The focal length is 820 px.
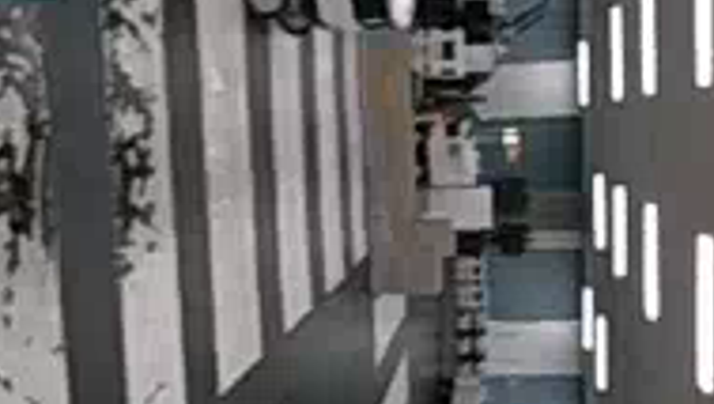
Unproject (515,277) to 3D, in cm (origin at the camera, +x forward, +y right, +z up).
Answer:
(1376.8, 271.8, -128.6)

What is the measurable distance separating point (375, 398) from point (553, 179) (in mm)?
7393

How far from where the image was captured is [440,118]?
9.27 m

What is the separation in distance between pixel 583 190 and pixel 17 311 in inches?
473.45

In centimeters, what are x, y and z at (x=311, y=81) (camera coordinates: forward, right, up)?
(484.4, -25.2, 70.9)

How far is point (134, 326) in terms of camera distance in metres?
2.54

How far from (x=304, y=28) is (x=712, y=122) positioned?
3492mm

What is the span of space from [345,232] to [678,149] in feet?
10.99

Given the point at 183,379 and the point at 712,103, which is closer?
the point at 183,379

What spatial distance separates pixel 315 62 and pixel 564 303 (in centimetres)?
975.7

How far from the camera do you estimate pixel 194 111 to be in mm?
3052

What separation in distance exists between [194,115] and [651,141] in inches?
250.79

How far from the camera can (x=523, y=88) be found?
1323.0 centimetres

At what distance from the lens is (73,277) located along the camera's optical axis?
221.1 cm

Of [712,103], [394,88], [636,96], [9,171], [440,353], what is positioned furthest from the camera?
[440,353]

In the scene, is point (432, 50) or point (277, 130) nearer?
point (277, 130)

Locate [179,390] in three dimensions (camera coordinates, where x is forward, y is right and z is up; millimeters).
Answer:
(2869, -597, -646)

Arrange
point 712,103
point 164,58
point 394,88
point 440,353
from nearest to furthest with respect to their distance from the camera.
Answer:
point 164,58 → point 712,103 → point 394,88 → point 440,353

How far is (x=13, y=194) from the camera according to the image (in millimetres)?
1950

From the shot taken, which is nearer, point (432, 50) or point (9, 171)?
point (9, 171)

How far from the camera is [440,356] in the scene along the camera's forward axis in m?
12.77

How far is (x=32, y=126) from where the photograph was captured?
6.681 feet

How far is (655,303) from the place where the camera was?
801.6 cm
